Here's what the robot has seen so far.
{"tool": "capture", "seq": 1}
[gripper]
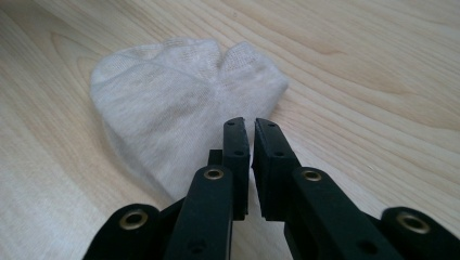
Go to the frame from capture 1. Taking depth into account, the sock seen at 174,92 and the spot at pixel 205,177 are 0.049m apart.
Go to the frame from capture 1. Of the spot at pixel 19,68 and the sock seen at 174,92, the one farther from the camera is the spot at pixel 19,68.
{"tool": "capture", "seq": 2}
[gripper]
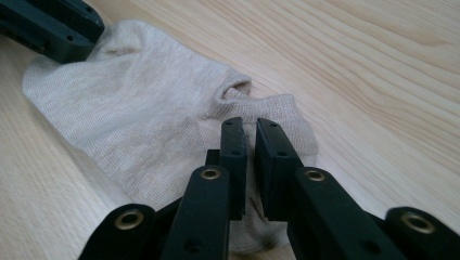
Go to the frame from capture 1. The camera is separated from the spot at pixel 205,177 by 0.067m.
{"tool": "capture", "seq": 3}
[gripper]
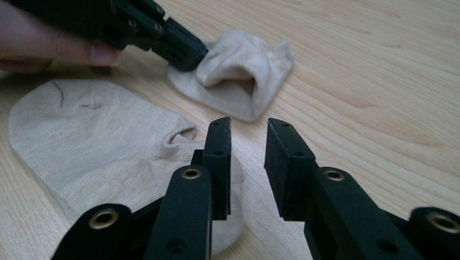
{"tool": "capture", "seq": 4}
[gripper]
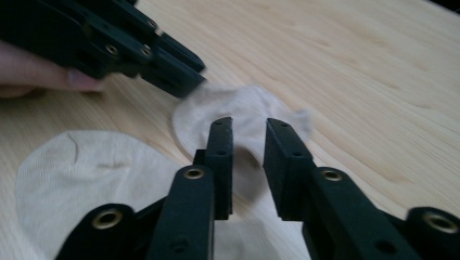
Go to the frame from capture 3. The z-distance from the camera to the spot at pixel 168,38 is 0.168m.
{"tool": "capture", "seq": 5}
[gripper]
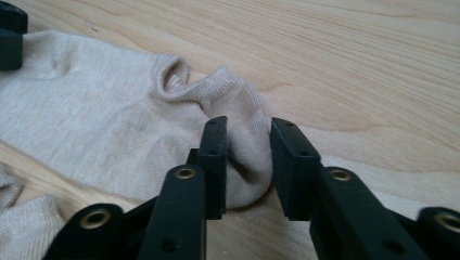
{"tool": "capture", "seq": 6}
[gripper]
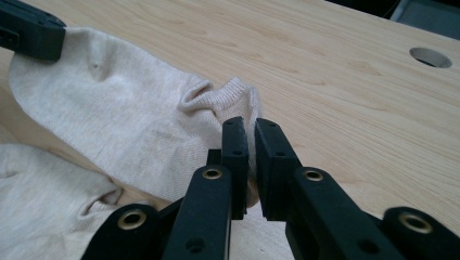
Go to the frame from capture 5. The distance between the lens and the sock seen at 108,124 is 0.102m.
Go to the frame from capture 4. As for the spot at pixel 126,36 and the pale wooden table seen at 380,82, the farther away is the pale wooden table seen at 380,82.
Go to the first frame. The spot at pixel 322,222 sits 0.052m from the camera.
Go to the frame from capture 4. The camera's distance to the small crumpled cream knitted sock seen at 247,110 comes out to 0.187m.
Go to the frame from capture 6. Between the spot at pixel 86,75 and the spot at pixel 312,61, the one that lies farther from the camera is the spot at pixel 312,61.
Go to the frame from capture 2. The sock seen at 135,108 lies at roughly 0.111m from the camera.
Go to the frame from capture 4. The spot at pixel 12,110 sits 0.174m from the camera.
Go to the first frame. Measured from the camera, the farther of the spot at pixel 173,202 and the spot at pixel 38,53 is the spot at pixel 38,53.
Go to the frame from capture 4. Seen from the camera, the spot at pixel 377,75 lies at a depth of 0.246m.
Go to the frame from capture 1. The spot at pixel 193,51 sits 0.130m from the camera.
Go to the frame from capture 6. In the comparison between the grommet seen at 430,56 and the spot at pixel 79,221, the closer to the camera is the spot at pixel 79,221.
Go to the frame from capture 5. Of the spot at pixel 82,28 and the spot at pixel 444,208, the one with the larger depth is the spot at pixel 82,28.
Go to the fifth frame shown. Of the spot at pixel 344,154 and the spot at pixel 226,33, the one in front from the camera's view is the spot at pixel 344,154.
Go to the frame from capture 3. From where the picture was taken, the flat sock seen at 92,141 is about 0.156m away.
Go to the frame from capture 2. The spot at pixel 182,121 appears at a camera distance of 0.103m.
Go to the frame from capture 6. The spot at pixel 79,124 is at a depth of 0.132m.
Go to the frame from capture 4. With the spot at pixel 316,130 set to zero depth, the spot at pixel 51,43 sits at -0.079m.
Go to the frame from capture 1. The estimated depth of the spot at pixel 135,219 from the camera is 0.059m.
